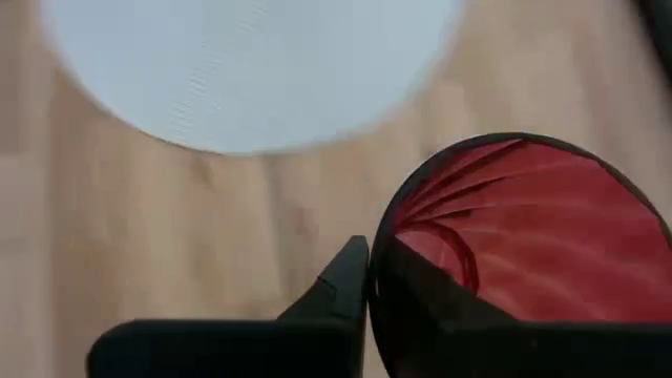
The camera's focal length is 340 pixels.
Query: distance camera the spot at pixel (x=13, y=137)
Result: Somewhere near 26.8 cm.
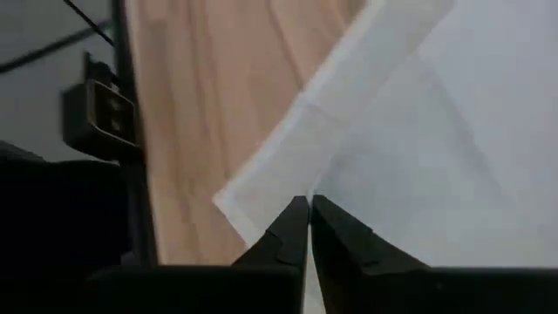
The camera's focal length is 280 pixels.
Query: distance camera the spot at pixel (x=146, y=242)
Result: Somewhere near 20.7 cm.
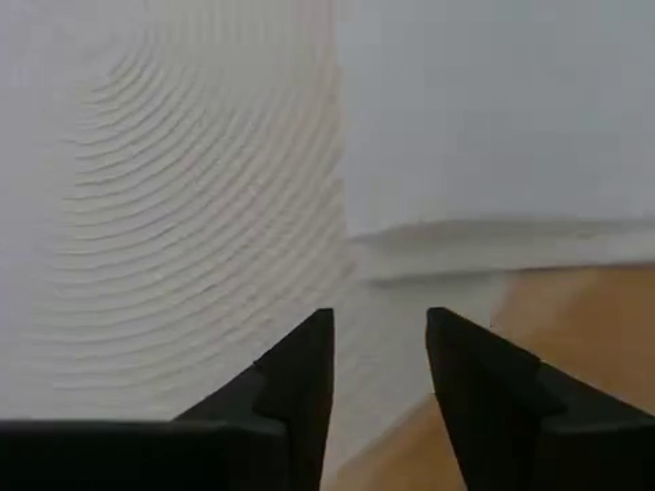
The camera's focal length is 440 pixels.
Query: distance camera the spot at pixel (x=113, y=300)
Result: Somewhere near 17.5 cm.
